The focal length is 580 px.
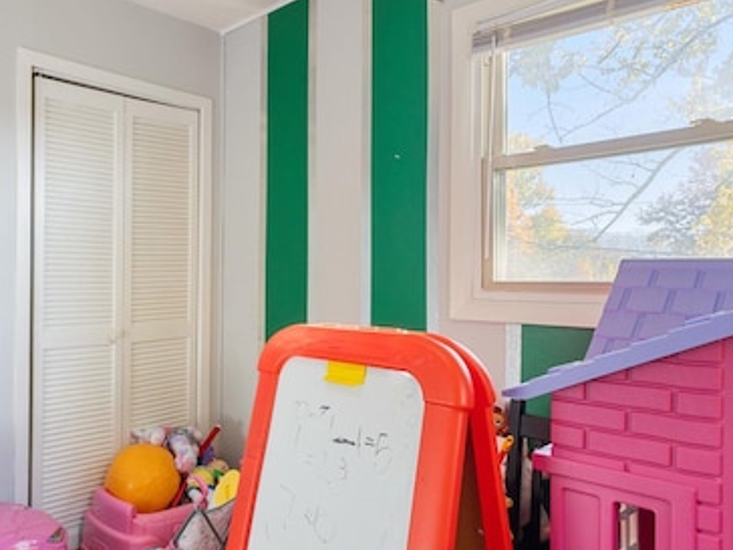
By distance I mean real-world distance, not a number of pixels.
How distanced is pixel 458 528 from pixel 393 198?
147 cm

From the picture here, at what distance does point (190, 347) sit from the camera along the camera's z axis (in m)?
2.91

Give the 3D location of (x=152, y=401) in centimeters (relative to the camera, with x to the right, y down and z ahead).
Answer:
(-106, 63, 273)

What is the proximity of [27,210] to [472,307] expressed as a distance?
1.84m

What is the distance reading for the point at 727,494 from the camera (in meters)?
0.95

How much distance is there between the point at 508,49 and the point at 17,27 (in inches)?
76.5

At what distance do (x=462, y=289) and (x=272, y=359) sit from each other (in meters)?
0.99

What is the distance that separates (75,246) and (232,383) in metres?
1.05

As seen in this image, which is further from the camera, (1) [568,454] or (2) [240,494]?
(2) [240,494]

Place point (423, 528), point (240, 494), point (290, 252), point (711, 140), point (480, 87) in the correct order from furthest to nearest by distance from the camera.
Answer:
point (290, 252)
point (480, 87)
point (711, 140)
point (240, 494)
point (423, 528)

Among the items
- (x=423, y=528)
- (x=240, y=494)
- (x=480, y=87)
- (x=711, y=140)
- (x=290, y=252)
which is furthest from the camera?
(x=290, y=252)

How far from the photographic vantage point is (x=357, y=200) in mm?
2497

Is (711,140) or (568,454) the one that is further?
(711,140)

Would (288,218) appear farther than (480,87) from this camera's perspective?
Yes

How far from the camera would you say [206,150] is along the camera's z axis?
3.00 m

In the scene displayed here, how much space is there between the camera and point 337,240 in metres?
2.56

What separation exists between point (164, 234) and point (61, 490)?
4.19ft

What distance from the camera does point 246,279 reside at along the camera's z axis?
2.94 m

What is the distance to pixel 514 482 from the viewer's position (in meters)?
1.60

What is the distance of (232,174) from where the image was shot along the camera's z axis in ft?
9.94

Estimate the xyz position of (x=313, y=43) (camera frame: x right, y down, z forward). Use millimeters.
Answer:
(-258, -1045, 2679)

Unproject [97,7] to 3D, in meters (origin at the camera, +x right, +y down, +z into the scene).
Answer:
(-1.23, -1.22, 2.56)

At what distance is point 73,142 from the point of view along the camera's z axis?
2448 millimetres
